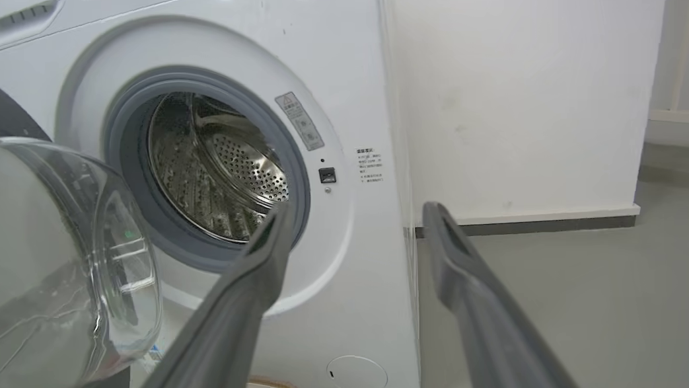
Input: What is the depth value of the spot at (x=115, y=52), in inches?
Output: 17 inches
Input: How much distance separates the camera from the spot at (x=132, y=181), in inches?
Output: 22 inches
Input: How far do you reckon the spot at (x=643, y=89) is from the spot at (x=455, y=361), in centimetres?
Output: 85 centimetres
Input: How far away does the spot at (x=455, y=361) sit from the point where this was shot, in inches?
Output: 27 inches
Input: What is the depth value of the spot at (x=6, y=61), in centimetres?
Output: 46 centimetres
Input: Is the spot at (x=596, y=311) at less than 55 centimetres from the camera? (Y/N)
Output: N
